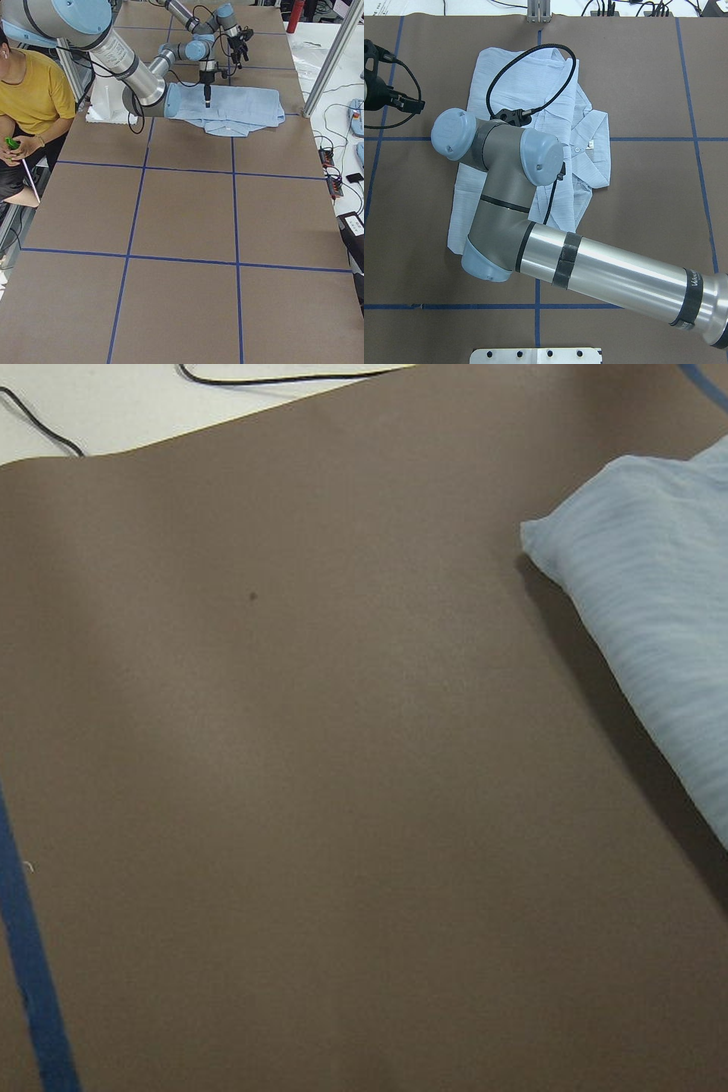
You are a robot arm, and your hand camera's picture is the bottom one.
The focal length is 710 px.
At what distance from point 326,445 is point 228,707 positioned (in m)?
0.162

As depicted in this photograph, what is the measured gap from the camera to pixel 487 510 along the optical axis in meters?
0.333

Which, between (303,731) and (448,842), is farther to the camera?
(303,731)

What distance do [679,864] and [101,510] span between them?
0.290 m

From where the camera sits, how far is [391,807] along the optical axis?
0.252 metres

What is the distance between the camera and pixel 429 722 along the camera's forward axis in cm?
27.1

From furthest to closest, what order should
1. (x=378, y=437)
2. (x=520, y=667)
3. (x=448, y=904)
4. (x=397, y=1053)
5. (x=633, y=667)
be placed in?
(x=378, y=437) > (x=520, y=667) > (x=633, y=667) > (x=448, y=904) > (x=397, y=1053)

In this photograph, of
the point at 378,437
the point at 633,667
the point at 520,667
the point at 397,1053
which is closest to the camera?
the point at 397,1053

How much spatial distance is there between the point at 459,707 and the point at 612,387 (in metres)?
0.230

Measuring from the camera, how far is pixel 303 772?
0.852ft

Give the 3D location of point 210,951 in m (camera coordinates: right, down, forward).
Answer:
(-0.049, 0.072, 0.226)

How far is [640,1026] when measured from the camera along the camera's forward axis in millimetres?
213

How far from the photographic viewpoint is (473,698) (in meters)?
0.277

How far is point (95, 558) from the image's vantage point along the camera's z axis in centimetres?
31.6

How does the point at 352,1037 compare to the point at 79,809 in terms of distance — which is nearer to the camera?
the point at 352,1037

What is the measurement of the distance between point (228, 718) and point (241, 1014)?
109 millimetres

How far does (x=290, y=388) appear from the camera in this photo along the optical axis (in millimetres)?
553

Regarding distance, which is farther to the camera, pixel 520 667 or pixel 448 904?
pixel 520 667

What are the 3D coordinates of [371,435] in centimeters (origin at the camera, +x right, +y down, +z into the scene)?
(0.4, -14.9, 36.1)

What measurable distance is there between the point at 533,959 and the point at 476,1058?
35 mm

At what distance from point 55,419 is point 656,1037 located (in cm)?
56.1

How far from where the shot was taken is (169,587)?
1.009 ft

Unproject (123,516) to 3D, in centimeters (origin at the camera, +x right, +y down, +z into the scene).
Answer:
(-11.1, -9.8, 33.1)
